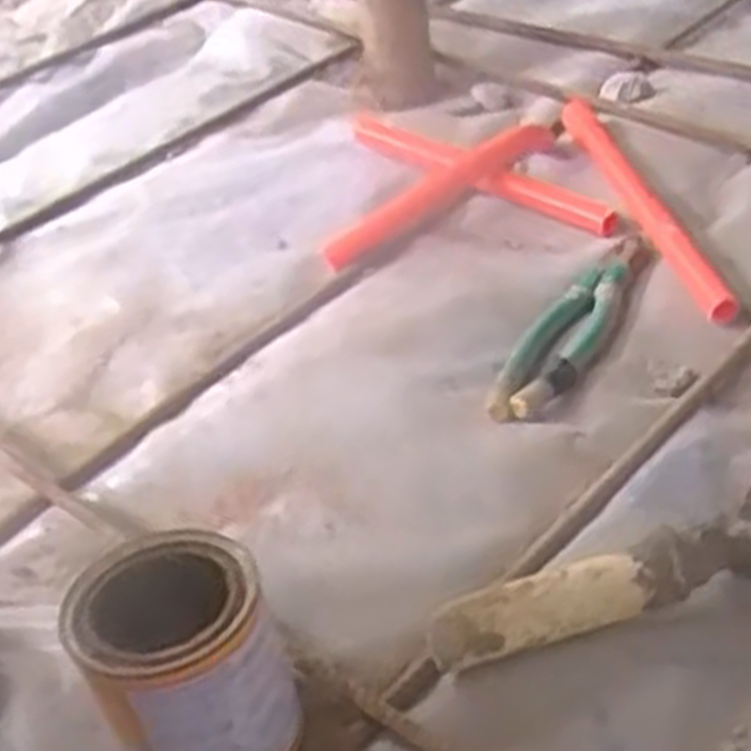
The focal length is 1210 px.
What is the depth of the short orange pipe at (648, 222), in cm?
88.4
